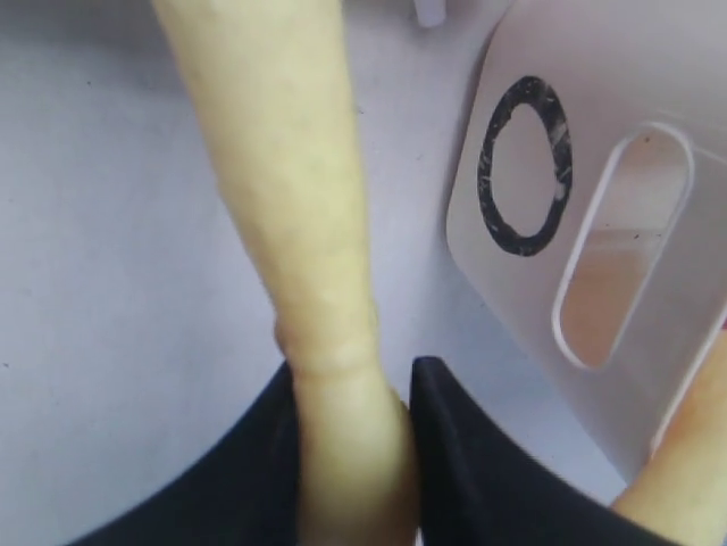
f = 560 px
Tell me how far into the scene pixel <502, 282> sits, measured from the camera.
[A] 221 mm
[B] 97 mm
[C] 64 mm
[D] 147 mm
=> [A] 221 mm
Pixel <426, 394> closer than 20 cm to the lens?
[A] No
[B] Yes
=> [B] Yes
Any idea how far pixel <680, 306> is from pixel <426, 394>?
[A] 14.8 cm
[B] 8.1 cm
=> [B] 8.1 cm
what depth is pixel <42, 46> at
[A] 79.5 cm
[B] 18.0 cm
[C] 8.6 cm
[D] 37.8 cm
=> [B] 18.0 cm
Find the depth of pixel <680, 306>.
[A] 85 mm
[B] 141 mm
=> [B] 141 mm
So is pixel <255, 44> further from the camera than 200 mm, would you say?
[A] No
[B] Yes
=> [A] No
